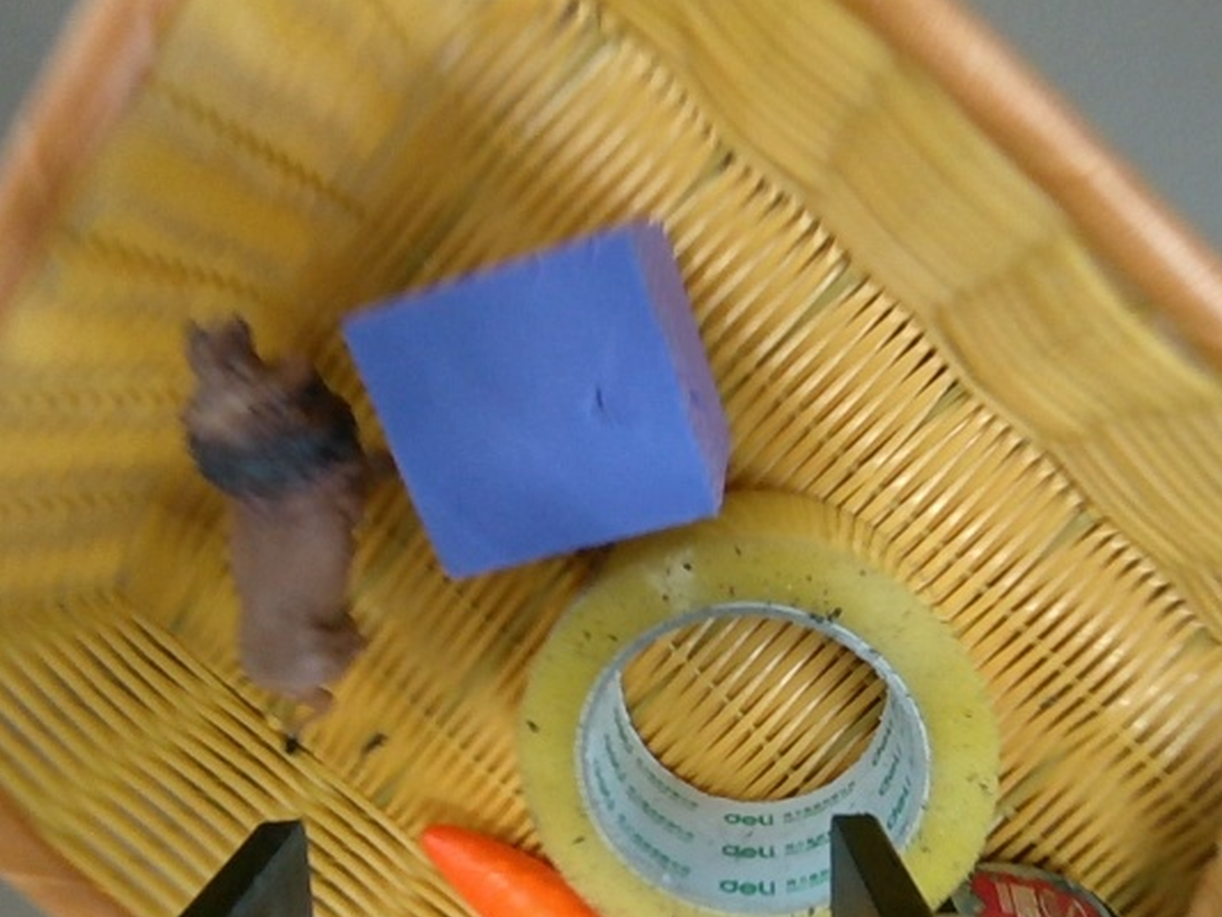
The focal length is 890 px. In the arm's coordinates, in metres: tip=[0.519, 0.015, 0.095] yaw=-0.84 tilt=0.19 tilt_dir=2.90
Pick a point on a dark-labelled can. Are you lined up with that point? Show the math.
Dark-labelled can: at (1039, 908)
Going straight down, the gripper lands at: (627, 682)
Error right in the image ≈ 0.107 m
Error up in the image ≈ -0.060 m
Image right, in the arm's axes = (cos(yaw), sin(yaw)) = (cos(-0.84), sin(-0.84)) = (0.667, -0.745)
Image up, in the arm's axes = (-sin(yaw), cos(yaw)) = (0.745, 0.667)
Move = error right * image right + error up * image up = 0.107 * (0.667, -0.745) + (-0.060) * (0.745, 0.667) = (0.027, -0.120) m
New position = tip + move = (0.519, 0.015) + (0.027, -0.120) = (0.546, -0.105) m
Distance to move = sqrt(0.027^2 + (-0.120)^2) = 0.123 m
Lined up (within 0.02 m)? 0.123 >= 0.02, so no
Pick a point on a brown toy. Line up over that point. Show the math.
Brown toy: at (278, 505)
Going straight down, the gripper lands at: (627, 682)
Error right in the image ≈ -0.075 m
Error up in the image ≈ 0.051 m
Image right, in the arm's axes = (cos(yaw), sin(yaw)) = (cos(-0.84), sin(-0.84)) = (0.667, -0.745)
Image up, in the arm's axes = (-sin(yaw), cos(yaw)) = (0.745, 0.667)
Move = error right * image right + error up * image up = -0.075 * (0.667, -0.745) + 0.051 * (0.745, 0.667) = (-0.012, 0.090) m
New position = tip + move = (0.519, 0.015) + (-0.012, 0.090) = (0.507, 0.105) m
Distance to move = sqrt((-0.012)^2 + 0.090^2) = 0.091 m
Lined up before the move (within 0.02 m)? 0.091 >= 0.02, so no
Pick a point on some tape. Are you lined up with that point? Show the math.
Tape: at (952, 743)
Going straight down, the gripper lands at: (627, 682)
Error right in the image ≈ 0.075 m
Error up in the image ≈ 0.001 m
Image right, in the arm's axes = (cos(yaw), sin(yaw)) = (cos(-0.84), sin(-0.84)) = (0.667, -0.745)
Image up, in the arm's axes = (-sin(yaw), cos(yaw)) = (0.745, 0.667)
Move = error right * image right + error up * image up = 0.075 * (0.667, -0.745) + 0.001 * (0.745, 0.667) = (0.051, -0.055) m
New position = tip + move = (0.519, 0.015) + (0.051, -0.055) = (0.570, -0.040) m
Distance to move = sqrt(0.051^2 + (-0.055)^2) = 0.075 m
Lined up (within 0.02 m)? 0.075 >= 0.02, so no
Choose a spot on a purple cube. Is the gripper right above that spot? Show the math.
Purple cube: at (535, 393)
Going straight down, the gripper lands at: (627, 682)
Error right in the image ≈ -0.012 m
Error up in the image ≈ 0.078 m
Image right, in the arm's axes = (cos(yaw), sin(yaw)) = (cos(-0.84), sin(-0.84)) = (0.667, -0.745)
Image up, in the arm's axes = (-sin(yaw), cos(yaw)) = (0.745, 0.667)
Move = error right * image right + error up * image up = -0.012 * (0.667, -0.745) + 0.078 * (0.745, 0.667) = (0.050, 0.061) m
New position = tip + move = (0.519, 0.015) + (0.050, 0.061) = (0.569, 0.076) m
Distance to move = sqrt(0.050^2 + 0.061^2) = 0.079 m
Lined up (within 0.02 m)? 0.079 >= 0.02, so no
